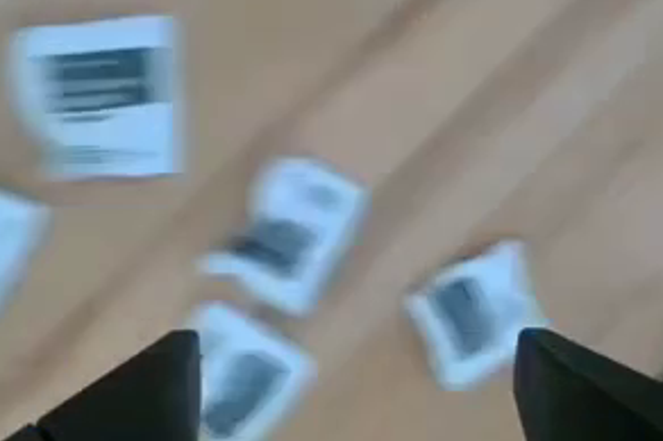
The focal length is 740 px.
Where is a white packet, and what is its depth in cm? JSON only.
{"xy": [91, 69], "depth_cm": 24.3}
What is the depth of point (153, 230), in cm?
26.3
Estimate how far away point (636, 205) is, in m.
0.337
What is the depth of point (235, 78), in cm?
26.3
